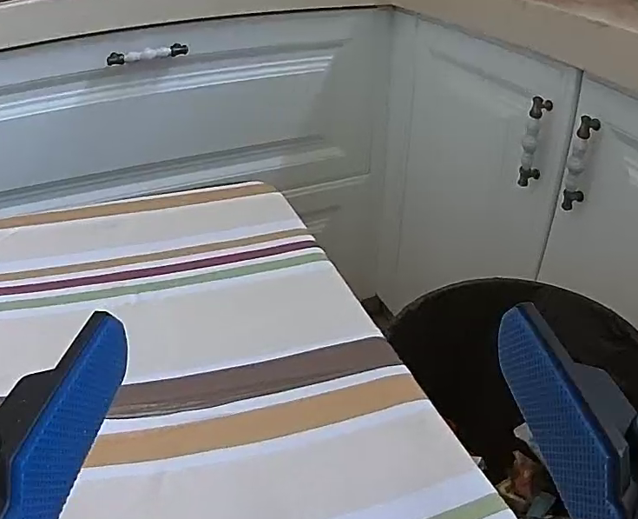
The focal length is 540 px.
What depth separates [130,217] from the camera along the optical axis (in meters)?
0.481

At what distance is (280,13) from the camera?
74.7 cm

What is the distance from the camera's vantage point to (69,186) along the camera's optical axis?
0.765 meters

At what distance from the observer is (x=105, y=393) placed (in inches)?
4.11

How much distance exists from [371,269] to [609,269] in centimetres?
61.3

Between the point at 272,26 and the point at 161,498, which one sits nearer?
the point at 161,498

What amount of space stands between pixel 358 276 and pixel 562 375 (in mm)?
1048

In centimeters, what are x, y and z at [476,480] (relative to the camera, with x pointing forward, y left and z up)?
(26.2, -8.4, -12.1)

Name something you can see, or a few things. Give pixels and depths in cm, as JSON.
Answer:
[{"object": "bin", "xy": [617, 341], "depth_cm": 46.0}]

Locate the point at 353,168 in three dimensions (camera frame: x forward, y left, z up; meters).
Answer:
(0.974, -0.064, 0.168)

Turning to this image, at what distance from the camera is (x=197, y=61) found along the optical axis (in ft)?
2.426

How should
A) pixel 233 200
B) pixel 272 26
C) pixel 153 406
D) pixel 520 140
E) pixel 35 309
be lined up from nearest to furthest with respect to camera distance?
pixel 153 406 → pixel 35 309 → pixel 233 200 → pixel 520 140 → pixel 272 26

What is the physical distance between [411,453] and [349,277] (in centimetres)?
85.4

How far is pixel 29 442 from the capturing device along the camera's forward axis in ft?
0.239

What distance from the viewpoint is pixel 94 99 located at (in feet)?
2.314

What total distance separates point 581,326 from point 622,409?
461 mm

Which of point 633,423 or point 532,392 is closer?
point 633,423

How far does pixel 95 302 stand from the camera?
38.0cm
